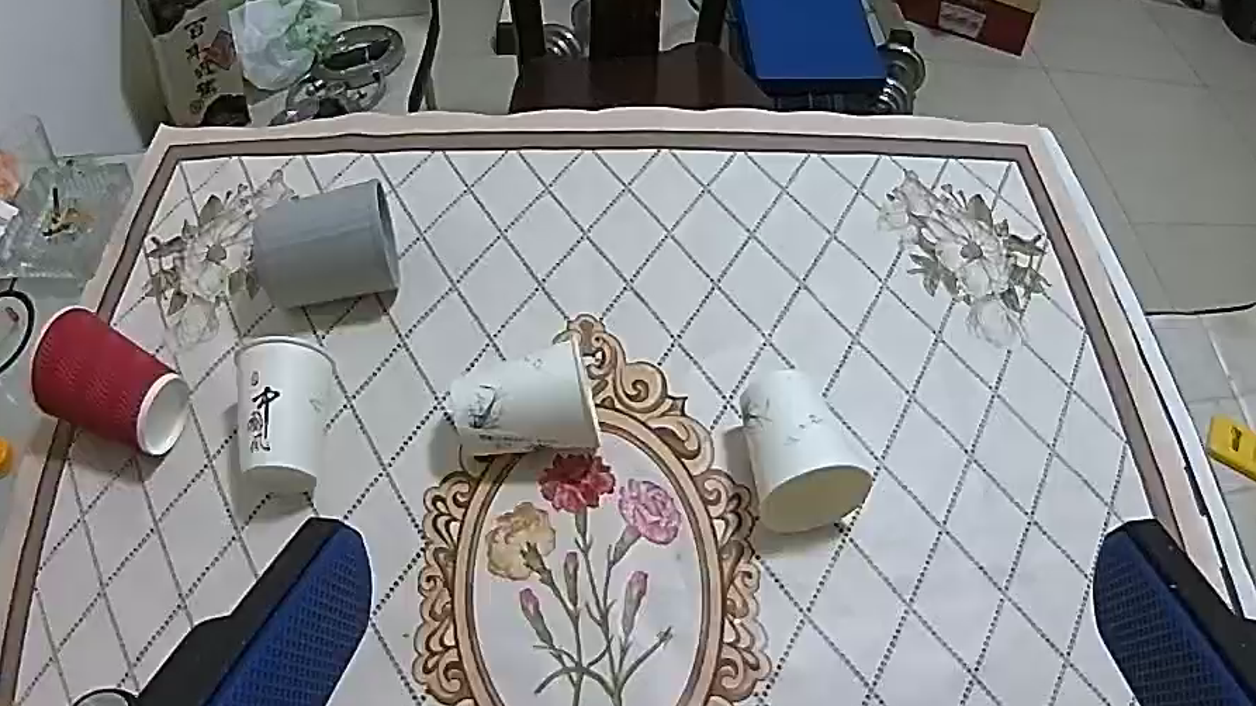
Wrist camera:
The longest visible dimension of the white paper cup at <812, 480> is 0.10 m.
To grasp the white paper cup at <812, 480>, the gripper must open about 0.06 m.
